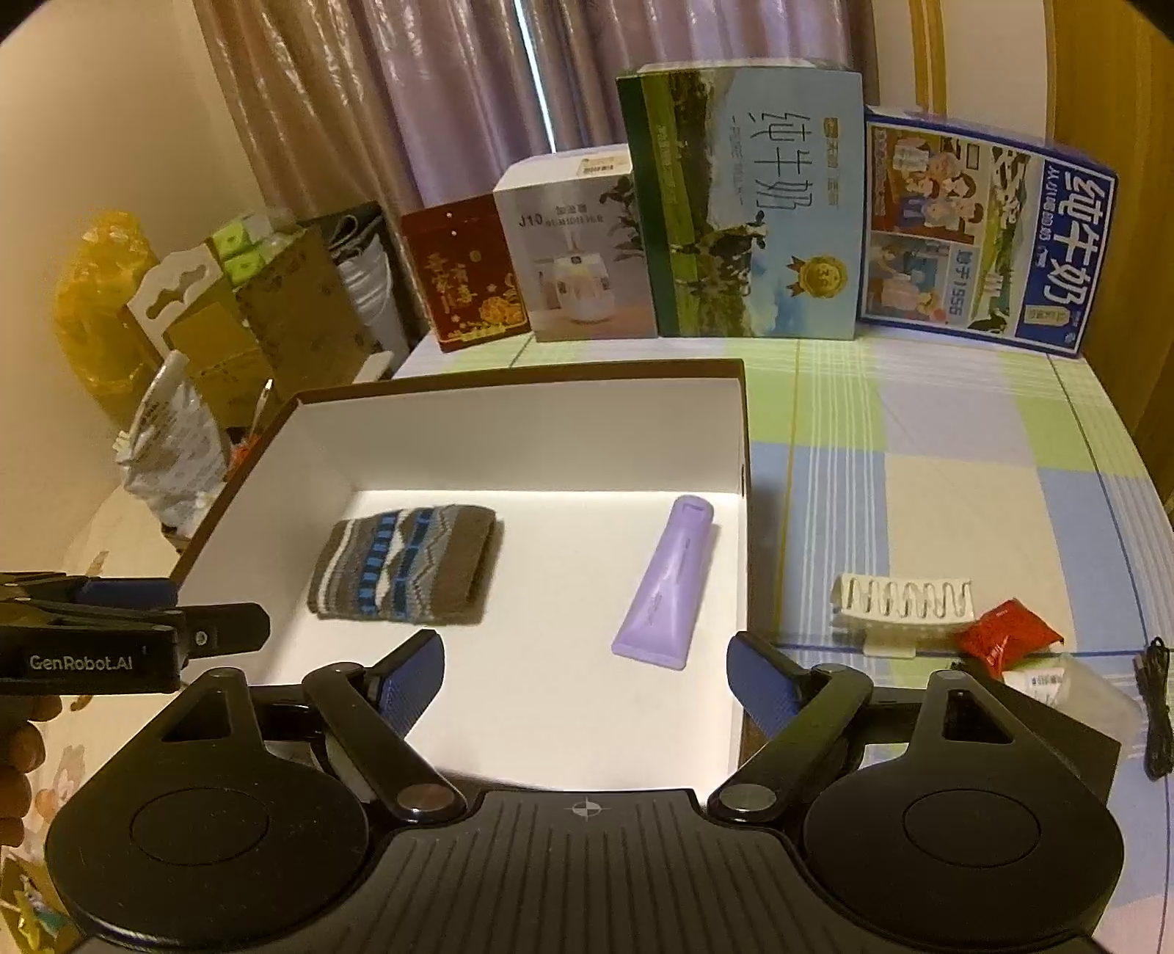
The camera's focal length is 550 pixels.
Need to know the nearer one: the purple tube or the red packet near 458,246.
Of the purple tube and the red packet near 458,246, nearest the camera position is the purple tube.
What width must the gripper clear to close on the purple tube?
A gripper closing on the purple tube needs an opening of about 37 millimetres.
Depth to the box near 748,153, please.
The depth of the box near 748,153 is 367 millimetres.
